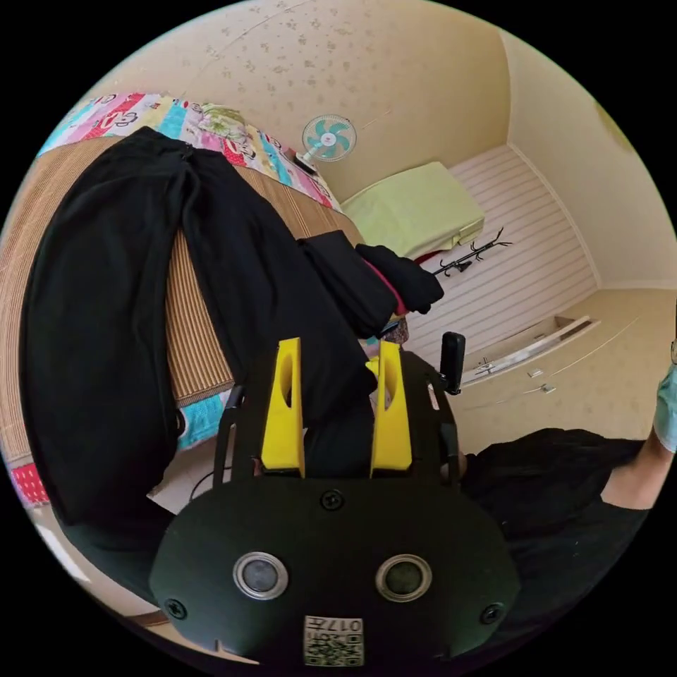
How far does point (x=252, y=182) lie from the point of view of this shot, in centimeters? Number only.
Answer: 57.9
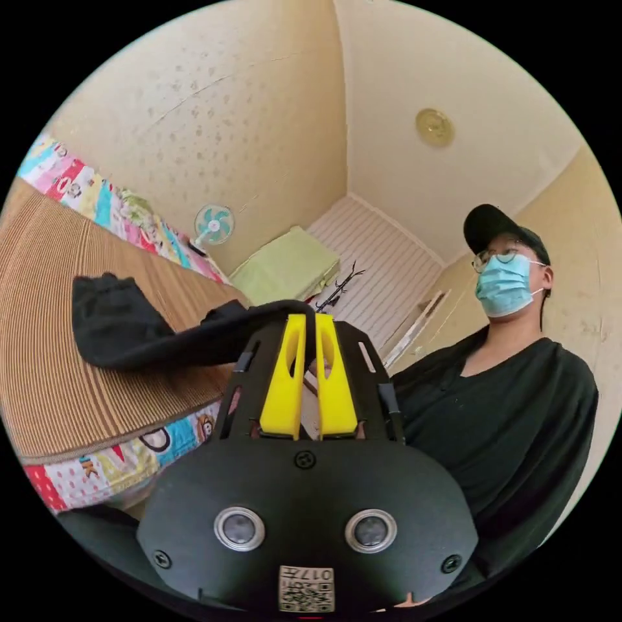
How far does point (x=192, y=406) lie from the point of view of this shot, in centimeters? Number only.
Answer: 38.6
